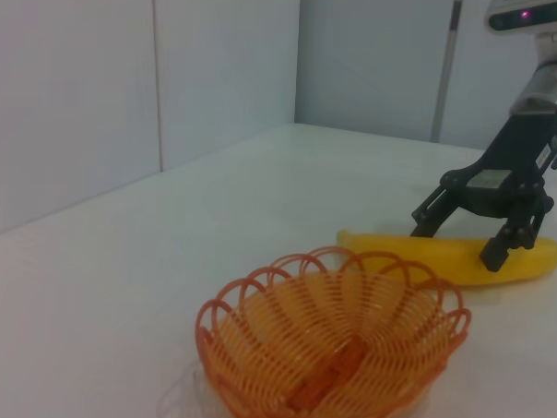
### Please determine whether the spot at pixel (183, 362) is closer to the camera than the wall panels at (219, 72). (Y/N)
Y

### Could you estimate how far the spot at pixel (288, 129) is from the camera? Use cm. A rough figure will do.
about 92 cm

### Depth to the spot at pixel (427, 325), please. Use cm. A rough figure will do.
about 35 cm

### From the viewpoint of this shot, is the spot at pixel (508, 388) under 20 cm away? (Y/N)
N

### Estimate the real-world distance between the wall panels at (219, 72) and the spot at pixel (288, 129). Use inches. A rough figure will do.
about 8 in

